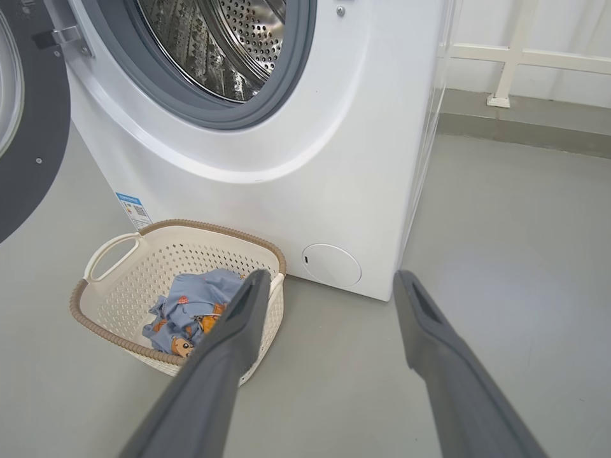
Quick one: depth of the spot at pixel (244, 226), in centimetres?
Approximately 51.9 centimetres
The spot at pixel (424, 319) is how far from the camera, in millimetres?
Approximately 83 millimetres
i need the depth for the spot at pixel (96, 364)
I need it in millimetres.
Approximately 496 millimetres
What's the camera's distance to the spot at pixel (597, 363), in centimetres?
Approximately 42.2 centimetres
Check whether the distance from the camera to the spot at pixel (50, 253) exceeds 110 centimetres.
No
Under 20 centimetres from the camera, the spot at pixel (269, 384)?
No
